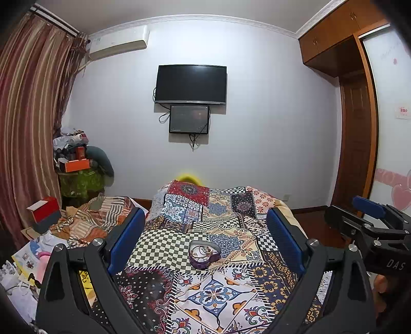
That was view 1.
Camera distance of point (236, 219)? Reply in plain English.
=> It's about 0.68 metres away.
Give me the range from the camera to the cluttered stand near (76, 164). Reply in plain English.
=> Its depth is about 1.15 metres.
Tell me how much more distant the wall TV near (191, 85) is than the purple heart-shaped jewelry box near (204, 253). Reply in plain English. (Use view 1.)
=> Around 1.03 metres deeper.
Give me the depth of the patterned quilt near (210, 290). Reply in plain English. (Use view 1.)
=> That's 0.27 metres.
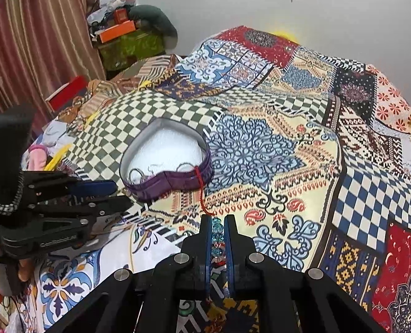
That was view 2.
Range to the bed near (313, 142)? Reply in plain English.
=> I'd estimate 0.21 metres.
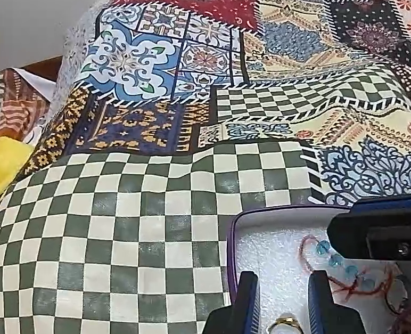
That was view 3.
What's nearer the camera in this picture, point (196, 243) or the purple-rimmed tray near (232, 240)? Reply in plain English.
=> The purple-rimmed tray near (232, 240), I think.
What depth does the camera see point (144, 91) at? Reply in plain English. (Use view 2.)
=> Its depth is about 0.33 metres.
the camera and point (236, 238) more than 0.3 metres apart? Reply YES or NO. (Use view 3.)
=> NO
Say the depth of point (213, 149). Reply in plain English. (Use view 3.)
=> Around 0.22 metres.
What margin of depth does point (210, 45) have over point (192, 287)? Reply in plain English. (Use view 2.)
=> Just about 0.40 metres.
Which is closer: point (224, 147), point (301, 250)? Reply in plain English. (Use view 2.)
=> Point (301, 250).
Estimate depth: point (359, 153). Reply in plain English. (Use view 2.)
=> Approximately 0.22 metres.
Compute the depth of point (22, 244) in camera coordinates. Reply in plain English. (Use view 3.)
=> Point (22, 244) sits about 0.17 metres away.
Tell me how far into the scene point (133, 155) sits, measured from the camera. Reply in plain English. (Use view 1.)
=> Roughly 1.63 metres from the viewpoint.
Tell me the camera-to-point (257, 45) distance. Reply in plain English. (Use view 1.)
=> Depth: 1.43 metres.
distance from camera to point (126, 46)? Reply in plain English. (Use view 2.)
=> Around 1.18 metres.
